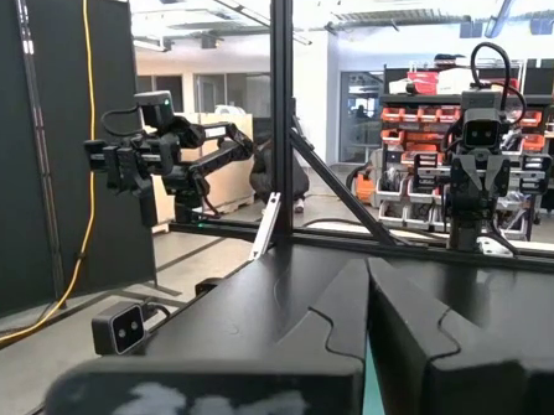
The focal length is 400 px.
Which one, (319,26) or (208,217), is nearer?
(208,217)

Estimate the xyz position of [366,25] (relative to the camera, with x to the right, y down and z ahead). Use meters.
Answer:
(1.080, -2.200, 4.724)

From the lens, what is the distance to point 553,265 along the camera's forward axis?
0.638 m

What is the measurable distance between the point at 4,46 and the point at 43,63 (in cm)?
15.4

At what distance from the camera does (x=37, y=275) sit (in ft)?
7.055

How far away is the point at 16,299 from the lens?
2101mm

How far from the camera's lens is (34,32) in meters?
1.981

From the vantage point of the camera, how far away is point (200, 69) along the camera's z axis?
4.989 meters

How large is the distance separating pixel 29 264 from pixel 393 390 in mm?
2399

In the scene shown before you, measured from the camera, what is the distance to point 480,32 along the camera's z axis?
445.3cm

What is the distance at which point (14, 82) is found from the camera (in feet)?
6.428

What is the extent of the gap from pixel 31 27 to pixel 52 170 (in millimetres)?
659

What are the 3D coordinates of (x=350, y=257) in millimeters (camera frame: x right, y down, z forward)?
(136, 92, 732)

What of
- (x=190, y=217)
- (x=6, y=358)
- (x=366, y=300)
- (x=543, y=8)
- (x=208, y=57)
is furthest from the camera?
(x=208, y=57)

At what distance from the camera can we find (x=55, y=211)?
2.152 m

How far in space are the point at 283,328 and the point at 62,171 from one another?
6.546 ft

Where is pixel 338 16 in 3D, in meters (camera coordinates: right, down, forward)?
(0.745, -2.281, 4.715)

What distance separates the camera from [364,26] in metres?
4.732

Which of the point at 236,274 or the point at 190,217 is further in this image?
the point at 190,217

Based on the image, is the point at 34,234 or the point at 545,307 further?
the point at 34,234

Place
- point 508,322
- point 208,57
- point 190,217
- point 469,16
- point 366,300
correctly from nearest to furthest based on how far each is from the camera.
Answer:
point 366,300
point 508,322
point 190,217
point 469,16
point 208,57

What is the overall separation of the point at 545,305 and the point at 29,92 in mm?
2231

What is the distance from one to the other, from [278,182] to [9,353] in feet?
5.793
